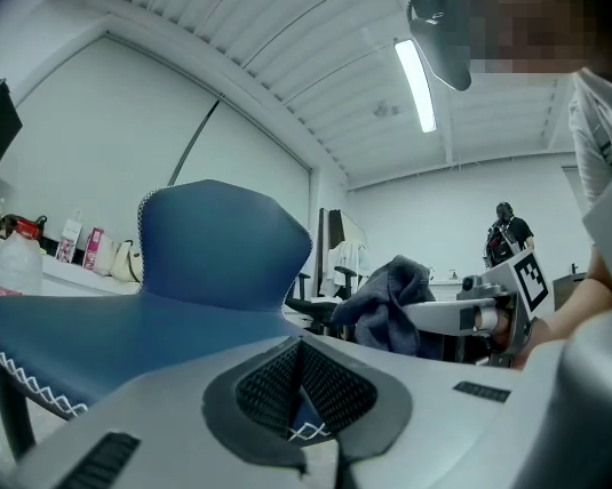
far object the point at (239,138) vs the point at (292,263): the point at (239,138)
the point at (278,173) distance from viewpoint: 8 feet
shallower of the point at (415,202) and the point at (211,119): the point at (211,119)
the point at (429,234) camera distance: 8 feet
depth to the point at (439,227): 8 feet
